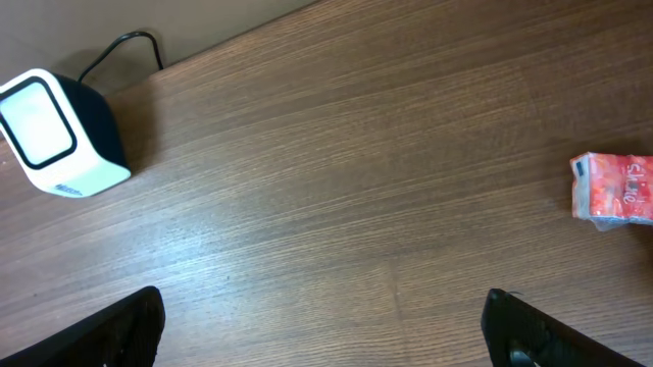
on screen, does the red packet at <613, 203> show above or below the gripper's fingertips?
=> above
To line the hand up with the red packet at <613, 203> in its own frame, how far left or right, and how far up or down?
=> right 22.4 cm and down 4.9 cm
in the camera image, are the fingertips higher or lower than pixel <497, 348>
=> higher
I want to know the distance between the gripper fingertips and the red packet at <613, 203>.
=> about 27.6 cm
